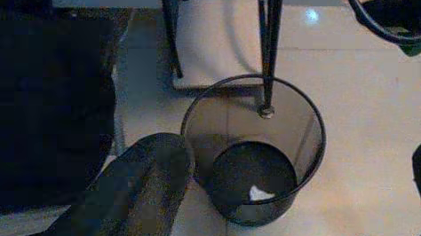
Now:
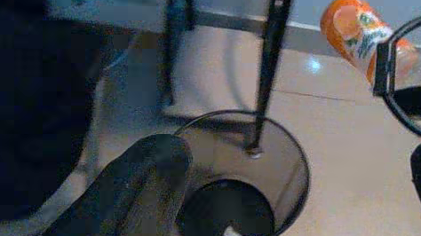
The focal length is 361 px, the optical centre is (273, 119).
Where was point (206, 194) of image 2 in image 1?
[227, 158]
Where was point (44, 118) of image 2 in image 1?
[71, 108]
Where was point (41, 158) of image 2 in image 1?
[76, 145]
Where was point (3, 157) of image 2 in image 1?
[45, 148]
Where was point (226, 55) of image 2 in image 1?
[225, 20]
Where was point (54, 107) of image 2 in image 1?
[77, 97]
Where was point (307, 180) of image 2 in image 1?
[322, 132]
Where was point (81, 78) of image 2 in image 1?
[95, 65]
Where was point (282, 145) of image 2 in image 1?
[294, 102]
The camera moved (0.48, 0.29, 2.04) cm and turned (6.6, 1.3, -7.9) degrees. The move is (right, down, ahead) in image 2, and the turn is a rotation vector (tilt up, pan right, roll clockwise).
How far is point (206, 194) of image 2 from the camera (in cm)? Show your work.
Match in image 1: (227, 158)
Lens distortion: small
Without the rotation = (227, 158) rotated by (-6.6, -1.3, 7.9) degrees = (210, 193)
Parallax in x = 210 - 206 = 4 px, too small to triangulate
Depth by eye ≈ 81.1 cm
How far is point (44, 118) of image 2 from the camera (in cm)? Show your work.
Match in image 1: (71, 108)
Lens distortion: small
Without the rotation = (71, 108) rotated by (-6.6, -1.3, 7.9) degrees = (61, 121)
Parallax in x = 61 - 44 = 17 px
Pixels from centre = 61 - 273 = -212 px
Depth = (focal length * move right - pixels from centre * move ahead) / parallax = (361 * 0.48 - (-212) * 2.04) / 17 = (173.28 - (-432.48)) / 17 = 605.76 / 17 = 35.6 cm
